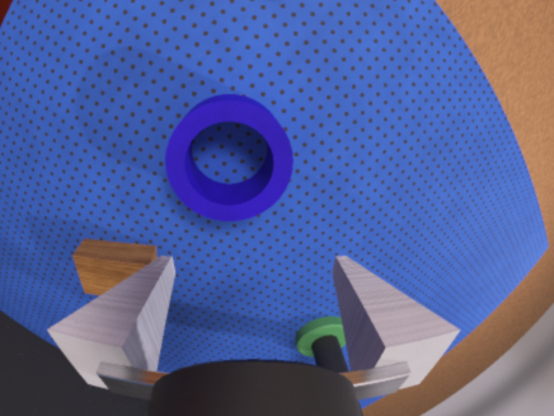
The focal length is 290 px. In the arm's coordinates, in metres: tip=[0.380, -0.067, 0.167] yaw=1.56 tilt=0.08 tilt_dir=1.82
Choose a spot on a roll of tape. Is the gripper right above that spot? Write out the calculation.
Roll of tape: pixel (229, 195)
Where the gripper would land: (241, 157)
Error right in the picture ≈ -0.014 m
Error up in the picture ≈ -0.027 m
Picture right, in the arm's axes = (cos(yaw), sin(yaw)) = (cos(1.56), sin(1.56)) = (0.011, 1.000)
Picture up, in the arm's axes = (-sin(yaw), cos(yaw)) = (-1.000, 0.011)
Move = error right * picture right + error up * picture up = -0.014 * (0.011, 1.000) + (-0.027) * (-1.000, 0.011) = (0.027, -0.014) m
Target = tip + move = (0.380, -0.067) + (0.027, -0.014) = (0.407, -0.081) m
Length of the move = sqrt(0.027^2 + (-0.014)^2) = 0.030 m
Lined up (within 0.02 m)? 0.030 >= 0.02, so no
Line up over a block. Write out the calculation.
Block: pixel (109, 262)
Where the gripper would land: (241, 157)
Error right in the picture ≈ -0.152 m
Error up in the picture ≈ -0.104 m
Picture right, in the arm's axes = (cos(yaw), sin(yaw)) = (cos(1.56), sin(1.56)) = (0.011, 1.000)
Picture up, in the arm's axes = (-sin(yaw), cos(yaw)) = (-1.000, 0.011)
Move = error right * picture right + error up * picture up = -0.152 * (0.011, 1.000) + (-0.104) * (-1.000, 0.011) = (0.102, -0.153) m
Target = tip + move = (0.380, -0.067) + (0.102, -0.153) = (0.482, -0.220) m
Length of the move = sqrt(0.102^2 + (-0.153)^2) = 0.184 m
Lined up already (within 0.02 m)? 0.184 >= 0.02, so no
